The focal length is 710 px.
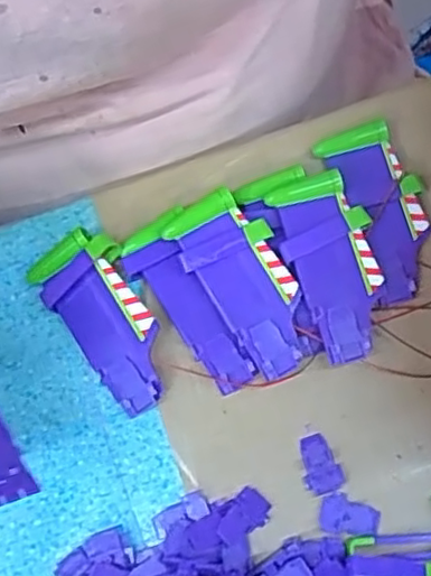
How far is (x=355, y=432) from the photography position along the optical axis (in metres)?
0.328

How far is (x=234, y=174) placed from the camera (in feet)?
1.201

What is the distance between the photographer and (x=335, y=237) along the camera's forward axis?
0.337 m

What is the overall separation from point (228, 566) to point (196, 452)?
0.174 feet

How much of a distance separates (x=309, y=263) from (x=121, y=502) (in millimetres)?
142

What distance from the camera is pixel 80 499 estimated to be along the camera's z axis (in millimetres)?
332

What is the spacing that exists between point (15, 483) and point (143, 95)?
0.179 metres

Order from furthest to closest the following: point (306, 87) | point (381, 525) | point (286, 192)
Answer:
point (306, 87), point (286, 192), point (381, 525)

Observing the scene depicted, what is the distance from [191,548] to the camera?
310 millimetres

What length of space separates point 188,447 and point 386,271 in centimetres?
12.6

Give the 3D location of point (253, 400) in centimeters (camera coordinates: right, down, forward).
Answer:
(1.8, 5.4, 33.6)

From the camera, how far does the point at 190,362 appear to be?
1.125 feet

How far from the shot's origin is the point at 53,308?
13.78 inches

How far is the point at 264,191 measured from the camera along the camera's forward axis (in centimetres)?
34.8

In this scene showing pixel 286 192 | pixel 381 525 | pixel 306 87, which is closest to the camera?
pixel 381 525

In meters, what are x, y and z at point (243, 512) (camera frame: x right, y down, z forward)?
(0.013, 0.101, 0.316)

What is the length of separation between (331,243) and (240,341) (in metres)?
0.064

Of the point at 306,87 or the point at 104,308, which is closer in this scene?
the point at 104,308

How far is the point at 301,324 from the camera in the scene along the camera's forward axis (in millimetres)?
336

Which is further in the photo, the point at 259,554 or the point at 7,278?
the point at 7,278

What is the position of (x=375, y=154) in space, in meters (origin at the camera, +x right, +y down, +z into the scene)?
(0.081, -0.067, 0.353)

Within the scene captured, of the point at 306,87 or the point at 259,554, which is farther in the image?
the point at 306,87

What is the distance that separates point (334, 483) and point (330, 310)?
0.079m
